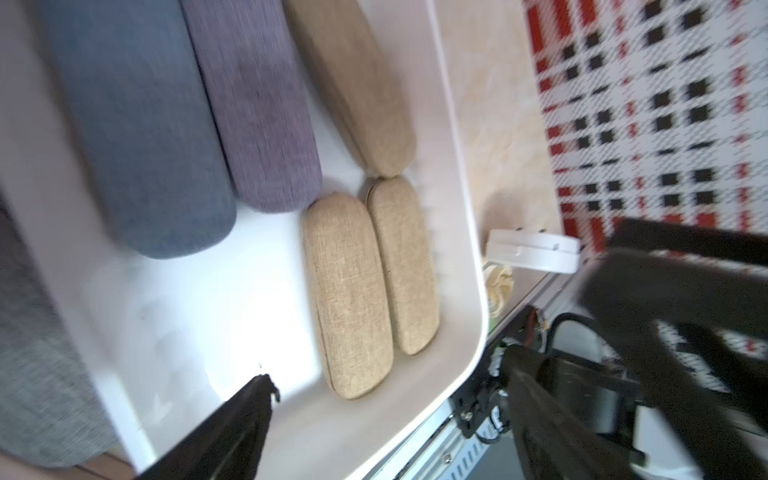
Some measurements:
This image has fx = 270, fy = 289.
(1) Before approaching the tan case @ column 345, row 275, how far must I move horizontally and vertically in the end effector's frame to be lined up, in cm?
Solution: 3.2 centimeters left; 3.3 centimeters down
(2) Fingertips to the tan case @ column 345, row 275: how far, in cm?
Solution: 12.3 centimeters
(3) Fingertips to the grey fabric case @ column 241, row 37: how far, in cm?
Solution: 20.4 centimeters
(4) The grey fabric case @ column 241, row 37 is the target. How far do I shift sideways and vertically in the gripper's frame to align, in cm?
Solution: 9.0 centimeters left; 11.7 centimeters up
